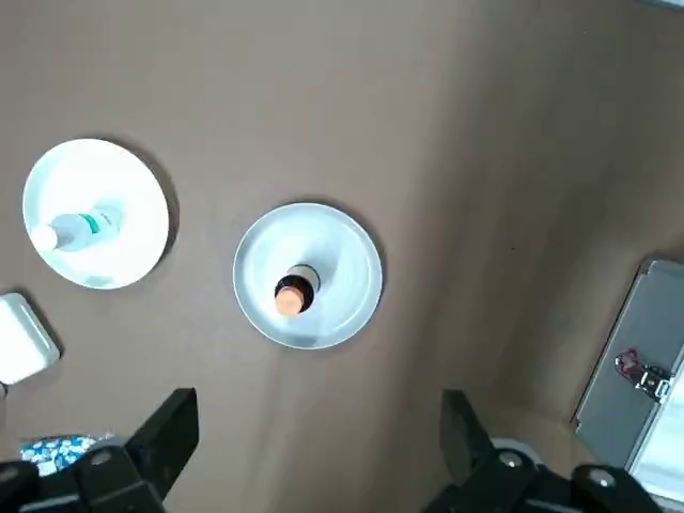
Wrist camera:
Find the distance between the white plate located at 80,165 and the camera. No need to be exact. Depth: 503 millimeters.
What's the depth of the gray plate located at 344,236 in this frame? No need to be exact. I'd say 511 millimeters.
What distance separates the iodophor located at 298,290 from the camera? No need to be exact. Close to 438 millimeters.
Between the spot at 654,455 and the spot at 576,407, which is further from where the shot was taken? That would be the spot at 576,407.
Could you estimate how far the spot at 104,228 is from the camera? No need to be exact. Estimated at 495 millimeters.
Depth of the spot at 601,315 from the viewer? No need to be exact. 523 millimeters.
